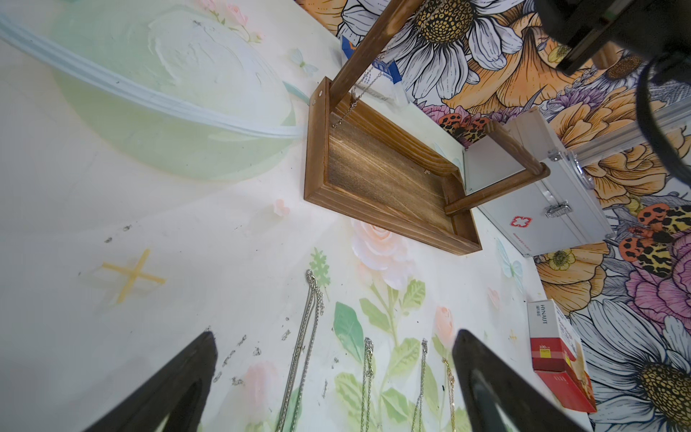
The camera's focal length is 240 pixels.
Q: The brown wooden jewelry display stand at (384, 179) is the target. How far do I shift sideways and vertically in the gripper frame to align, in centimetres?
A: 6.9 centimetres right, 3.6 centimetres down
